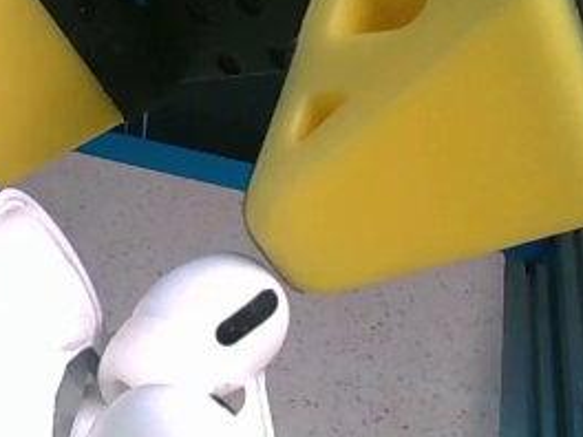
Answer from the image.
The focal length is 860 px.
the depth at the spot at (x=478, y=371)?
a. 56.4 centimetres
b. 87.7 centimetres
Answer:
a.
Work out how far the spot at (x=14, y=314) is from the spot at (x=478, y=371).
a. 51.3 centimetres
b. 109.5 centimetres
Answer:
a.
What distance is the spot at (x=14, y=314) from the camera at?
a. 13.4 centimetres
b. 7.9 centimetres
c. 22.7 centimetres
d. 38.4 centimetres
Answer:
b.
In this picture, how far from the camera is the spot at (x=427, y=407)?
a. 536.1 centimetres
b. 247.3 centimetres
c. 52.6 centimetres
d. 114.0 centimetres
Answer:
c.
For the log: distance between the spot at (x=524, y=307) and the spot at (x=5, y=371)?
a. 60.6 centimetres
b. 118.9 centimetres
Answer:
a.
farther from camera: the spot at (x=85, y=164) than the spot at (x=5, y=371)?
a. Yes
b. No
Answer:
a.
